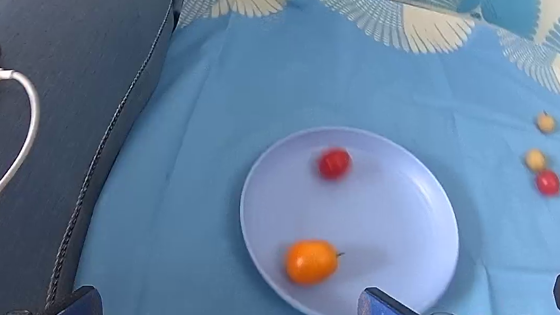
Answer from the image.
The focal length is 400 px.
1. Okay, the orange fruit at (309, 261) versus the pale blue plate: which one's closer to the camera?
Options: the orange fruit | the pale blue plate
the orange fruit
2. What's the orange fruit at (309, 261)'s width?
Options: 7.8 centimetres | 4.1 centimetres | 2.1 centimetres | 14.9 centimetres
4.1 centimetres
3. How far into the scene is the red fruit at (336, 160), counting from the camera?
Options: 35.2 centimetres | 7.3 centimetres | 20.8 centimetres | 12.3 centimetres
35.2 centimetres
4. Report the point-to-point distance between the pale blue plate at (389, 215) and the orange fruit at (309, 261).
Options: 10.3 centimetres | 4.2 centimetres | 6.6 centimetres
10.3 centimetres
